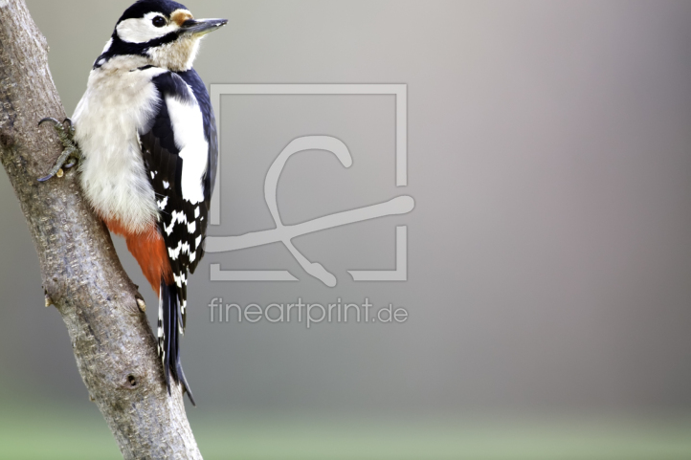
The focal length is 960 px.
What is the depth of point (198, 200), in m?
0.53
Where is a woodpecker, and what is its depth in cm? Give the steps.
Position in the image: (148, 153)
Opposite edges: (140, 1), (168, 391)
Apparent size = sqrt((168 - 140)^2 + (391 - 1)^2) = 391 px
True size: about 21.0 cm
Depth = focal length * true size / apparent size = 960 * 21.0 / 391 = 51.6 cm
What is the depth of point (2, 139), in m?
0.47
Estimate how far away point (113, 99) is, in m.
0.51
